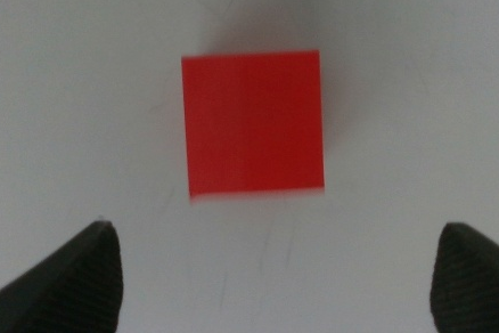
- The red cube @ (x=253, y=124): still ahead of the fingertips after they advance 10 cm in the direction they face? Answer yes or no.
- no
